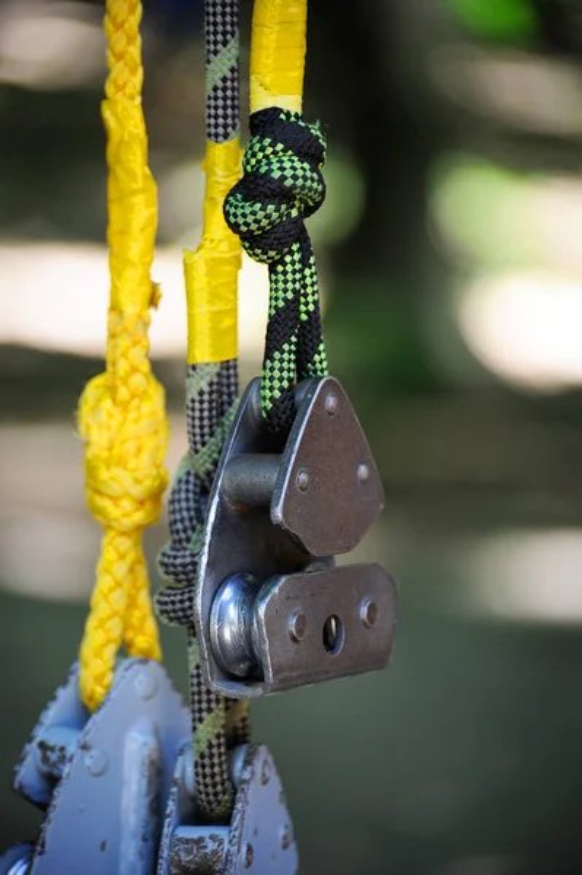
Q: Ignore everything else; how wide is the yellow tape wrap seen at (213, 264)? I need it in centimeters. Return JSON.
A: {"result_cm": 2.3}
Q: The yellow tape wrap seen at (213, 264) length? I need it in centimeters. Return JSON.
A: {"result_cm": 9.1}
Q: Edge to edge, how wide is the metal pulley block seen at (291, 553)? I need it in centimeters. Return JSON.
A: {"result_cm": 7.2}
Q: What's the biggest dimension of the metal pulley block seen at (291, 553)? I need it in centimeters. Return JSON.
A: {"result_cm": 11.8}
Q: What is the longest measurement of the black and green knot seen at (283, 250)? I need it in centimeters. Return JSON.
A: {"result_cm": 12.5}
